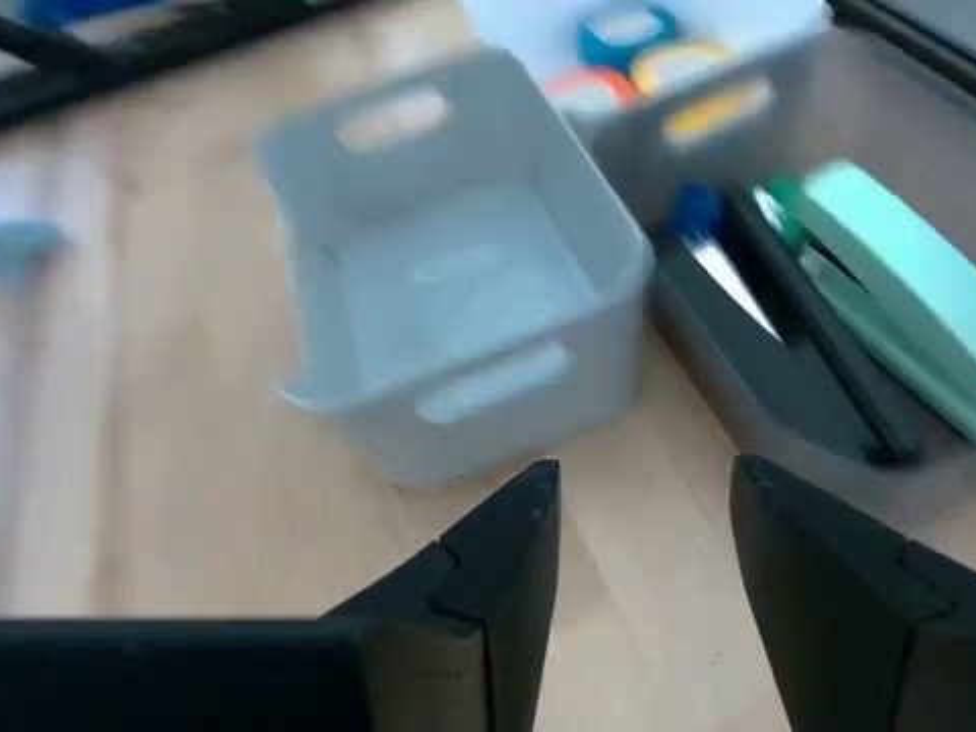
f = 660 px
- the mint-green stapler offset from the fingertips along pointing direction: 139 millimetres
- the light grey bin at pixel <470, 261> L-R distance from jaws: left: 71 millimetres
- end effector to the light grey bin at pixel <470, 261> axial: 261 millimetres
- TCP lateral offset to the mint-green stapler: right: 119 millimetres
